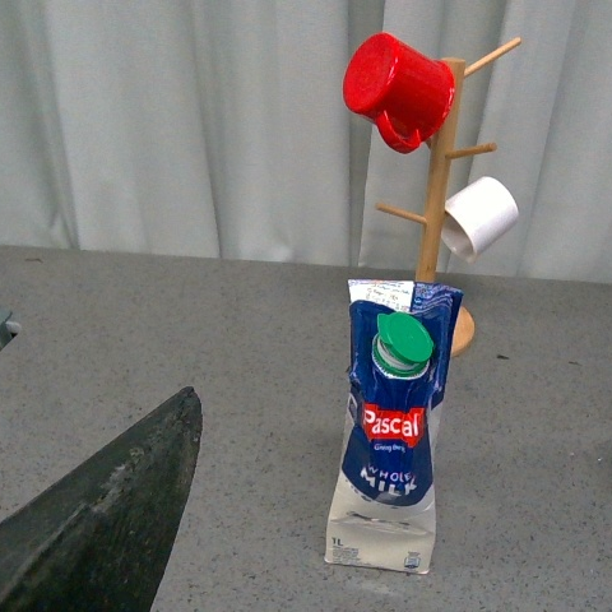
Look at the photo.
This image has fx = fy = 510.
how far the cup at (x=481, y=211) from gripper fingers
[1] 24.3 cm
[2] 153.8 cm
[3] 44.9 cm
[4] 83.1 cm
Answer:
[3] 44.9 cm
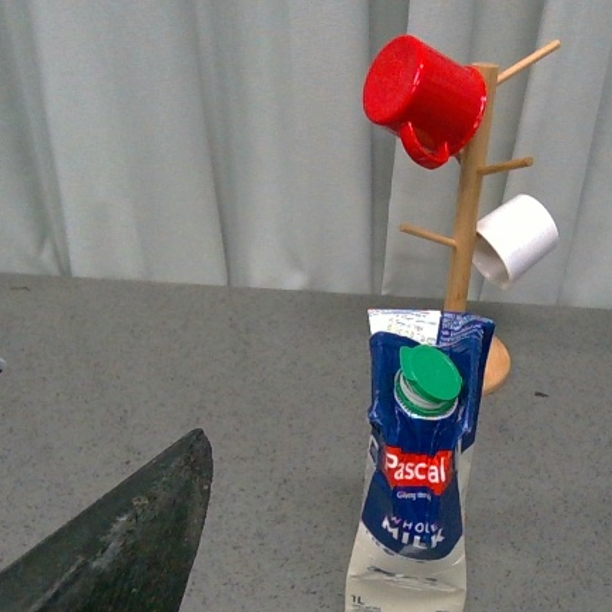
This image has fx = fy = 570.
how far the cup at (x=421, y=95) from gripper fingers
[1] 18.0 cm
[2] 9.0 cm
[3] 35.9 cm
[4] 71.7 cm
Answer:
[3] 35.9 cm
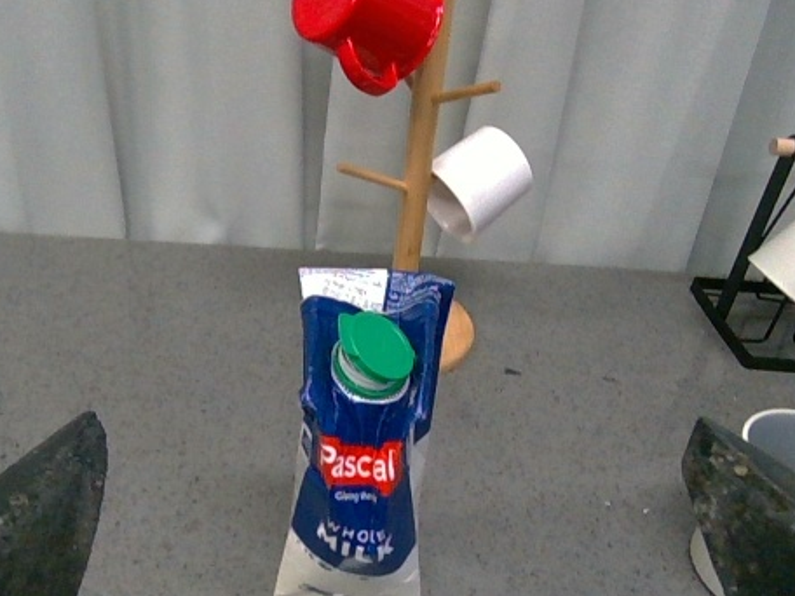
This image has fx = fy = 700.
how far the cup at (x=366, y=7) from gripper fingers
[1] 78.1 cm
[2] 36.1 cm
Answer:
[2] 36.1 cm
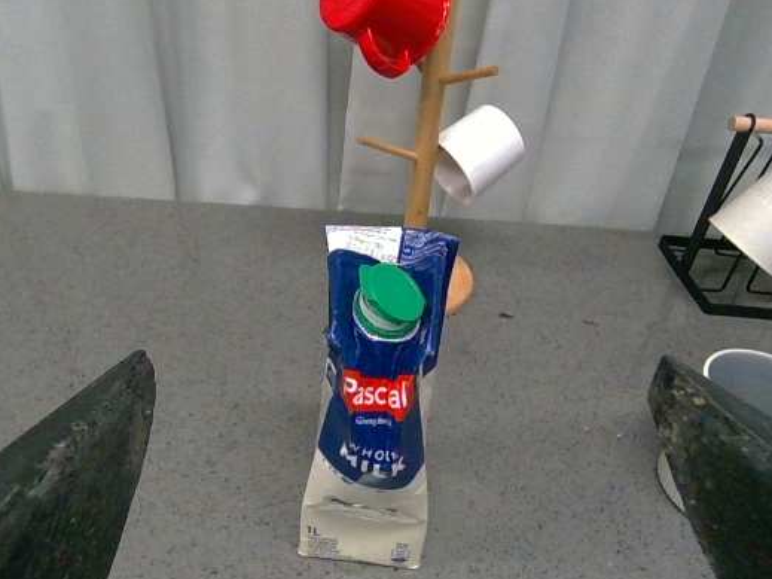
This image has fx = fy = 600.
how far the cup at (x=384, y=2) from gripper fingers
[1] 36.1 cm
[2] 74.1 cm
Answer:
[1] 36.1 cm
